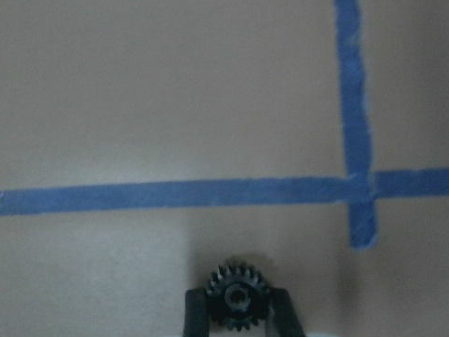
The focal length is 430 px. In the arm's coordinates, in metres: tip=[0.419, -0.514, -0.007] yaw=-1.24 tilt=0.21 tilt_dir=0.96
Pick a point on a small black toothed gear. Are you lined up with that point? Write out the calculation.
Small black toothed gear: at (237, 293)
Going straight down, the gripper lands at: (236, 318)
Error right in the image ≈ 0.001 m
Error up in the image ≈ 0.010 m
Image right, in the arm's axes = (cos(yaw), sin(yaw)) = (cos(-1.24), sin(-1.24)) = (0.325, -0.946)
Image up, in the arm's axes = (-sin(yaw), cos(yaw)) = (0.946, 0.325)
Move = error right · image right + error up · image up = 0.001 · (0.325, -0.946) + 0.010 · (0.946, 0.325) = (0.010, 0.002) m
New position = tip + move = (0.419, -0.514) + (0.010, 0.002) = (0.429, -0.512) m
Length of the move = √(0.010² + 0.002²) = 0.010 m
Lined up (within 0.02 m)? 0.010 < 0.02, so yes
